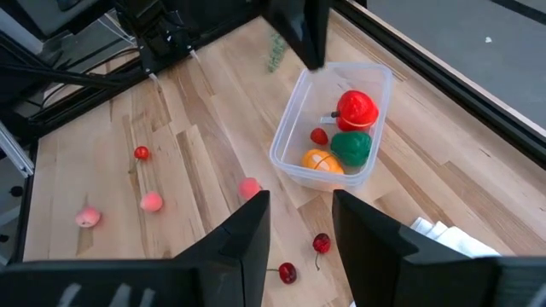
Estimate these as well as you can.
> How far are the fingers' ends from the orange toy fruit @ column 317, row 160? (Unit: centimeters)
It measures 26.0cm.
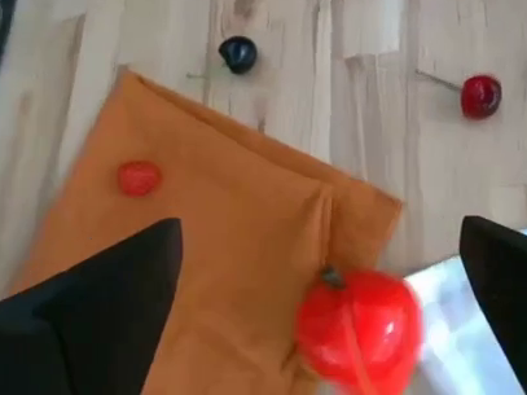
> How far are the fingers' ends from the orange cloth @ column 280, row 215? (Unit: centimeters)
It measures 14.4cm.
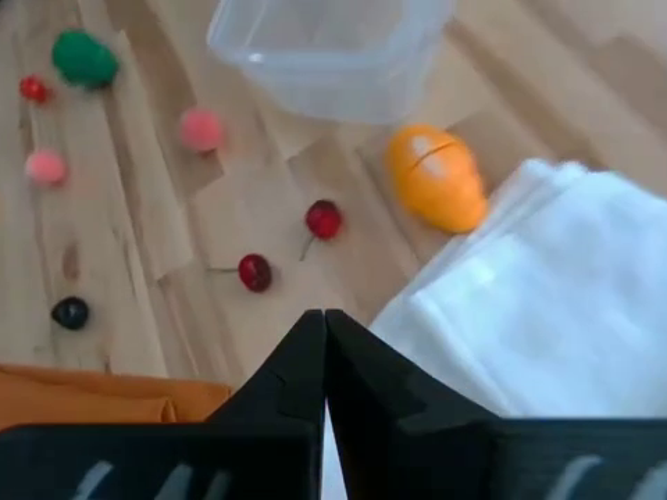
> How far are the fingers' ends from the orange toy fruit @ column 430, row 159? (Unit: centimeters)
It measures 15.9cm.
